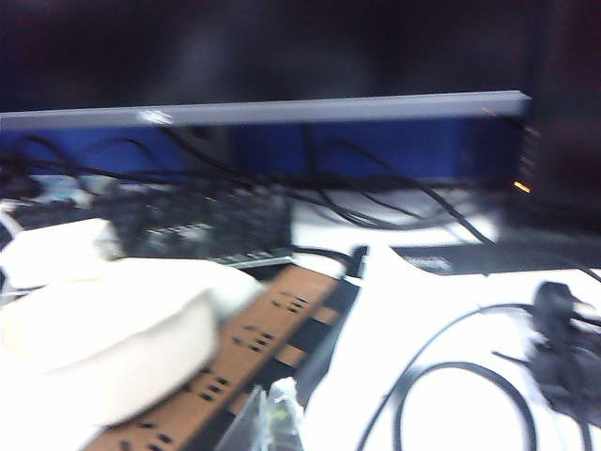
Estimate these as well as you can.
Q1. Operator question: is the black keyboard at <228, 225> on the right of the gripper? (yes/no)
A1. no

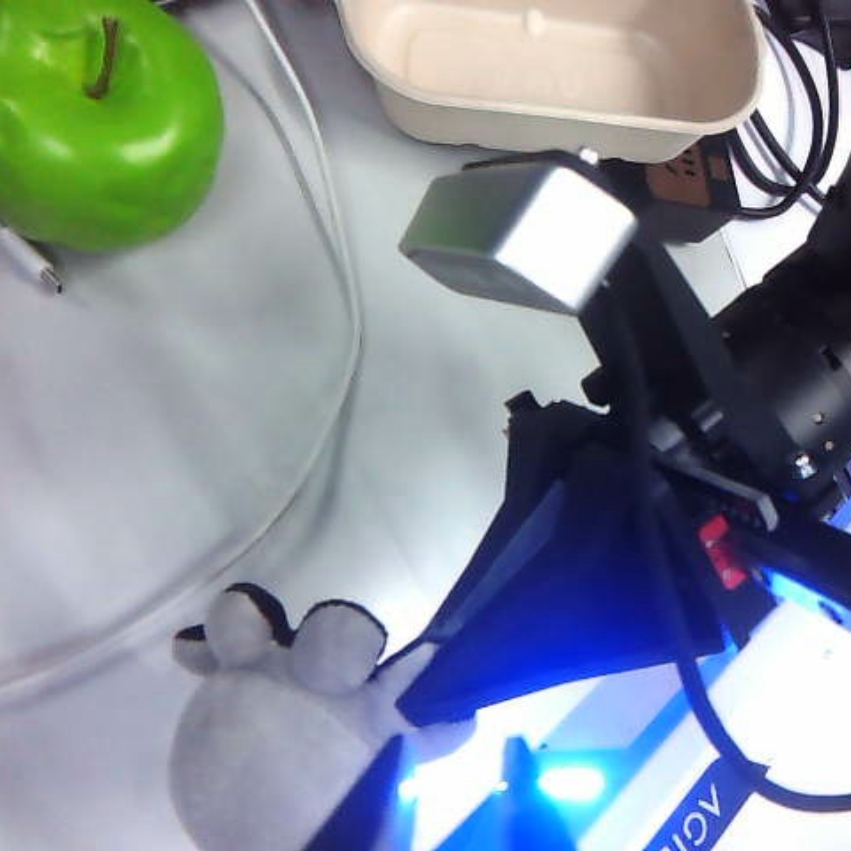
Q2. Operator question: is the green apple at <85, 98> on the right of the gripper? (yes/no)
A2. no

